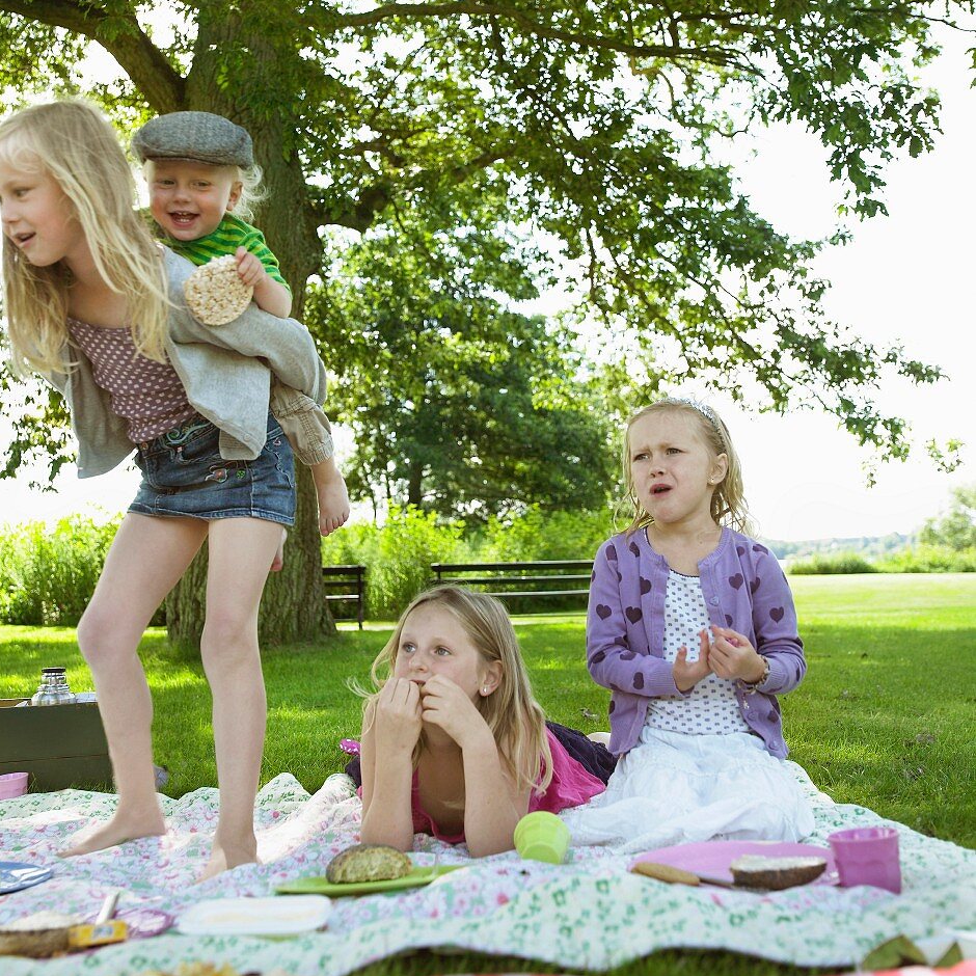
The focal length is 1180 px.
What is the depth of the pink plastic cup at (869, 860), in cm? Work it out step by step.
Edges: (833, 859), (900, 859)
True size parallel to the image plane ~ 13.1 cm
Size in the image = 900 - 833 = 67 px
Distance from the camera = focal length * true size / size in the image = 1180 * 13.1 / 67 = 230.7 cm
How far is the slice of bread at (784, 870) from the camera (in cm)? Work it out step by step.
Edges: (730, 870), (825, 871)
True size parallel to the image plane ~ 19.0 cm
Size in the image = sqrt((825 - 730)**2 + (871 - 870)**2) = 95 px
Distance from the camera = focal length * true size / size in the image = 1180 * 19.0 / 95 = 236.0 cm
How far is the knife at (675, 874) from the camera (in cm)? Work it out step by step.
Edges: (636, 862), (729, 887)
True size parallel to the image plane ~ 19.6 cm
Size in the image = sqrt((729 - 636)**2 + (887 - 862)**2) = 96 px
Distance from the camera = focal length * true size / size in the image = 1180 * 19.6 / 96 = 240.9 cm
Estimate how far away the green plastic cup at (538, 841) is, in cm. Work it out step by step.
Edges: (513, 837), (570, 837)
True size parallel to the image plane ~ 12.7 cm
Size in the image = 570 - 513 = 57 px
Distance from the camera = focal length * true size / size in the image = 1180 * 12.7 / 57 = 262.9 cm
